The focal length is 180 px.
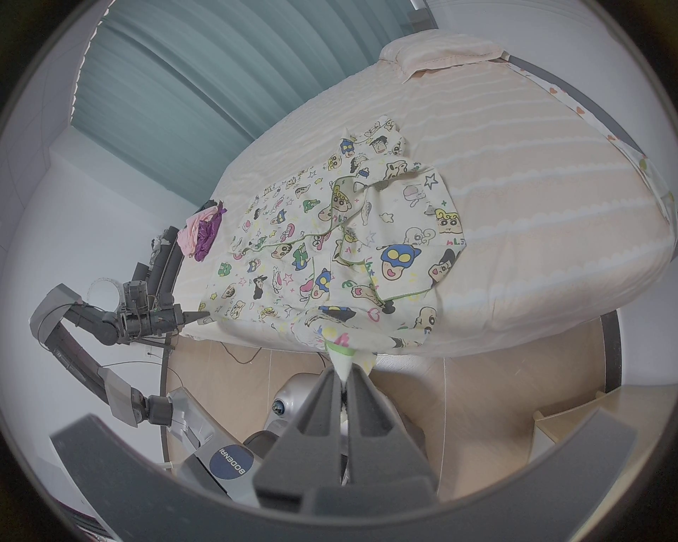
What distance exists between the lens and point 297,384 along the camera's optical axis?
460mm

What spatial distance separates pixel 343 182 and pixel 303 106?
1.224 m

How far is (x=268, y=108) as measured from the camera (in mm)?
1212

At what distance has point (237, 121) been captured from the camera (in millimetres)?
1278

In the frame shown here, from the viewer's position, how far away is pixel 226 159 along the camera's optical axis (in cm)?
164.5

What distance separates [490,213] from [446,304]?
0.138m

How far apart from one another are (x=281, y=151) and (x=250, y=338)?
736 mm

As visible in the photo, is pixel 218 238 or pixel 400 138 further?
pixel 218 238

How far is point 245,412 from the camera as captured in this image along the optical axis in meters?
0.818

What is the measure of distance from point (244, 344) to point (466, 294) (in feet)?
2.088

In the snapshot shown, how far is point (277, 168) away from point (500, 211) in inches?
27.25

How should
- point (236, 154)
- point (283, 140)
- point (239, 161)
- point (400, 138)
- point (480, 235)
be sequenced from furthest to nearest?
point (236, 154) > point (239, 161) > point (283, 140) > point (400, 138) > point (480, 235)

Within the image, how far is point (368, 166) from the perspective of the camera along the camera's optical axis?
291 millimetres

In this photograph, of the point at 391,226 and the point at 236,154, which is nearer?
the point at 391,226

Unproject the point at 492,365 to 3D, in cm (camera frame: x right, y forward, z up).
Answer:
(46.1, 40.8, -28.3)

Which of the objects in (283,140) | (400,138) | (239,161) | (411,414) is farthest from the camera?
(239,161)

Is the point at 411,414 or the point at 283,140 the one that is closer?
the point at 411,414

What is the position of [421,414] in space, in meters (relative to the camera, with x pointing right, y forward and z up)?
(0.264, 0.455, -0.451)

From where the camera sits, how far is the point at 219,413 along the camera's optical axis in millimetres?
922

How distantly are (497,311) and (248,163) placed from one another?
1284 millimetres

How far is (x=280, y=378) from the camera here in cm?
79.3

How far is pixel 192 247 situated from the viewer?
32.83 inches

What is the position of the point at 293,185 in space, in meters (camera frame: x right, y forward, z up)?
(-0.124, 0.474, 0.239)
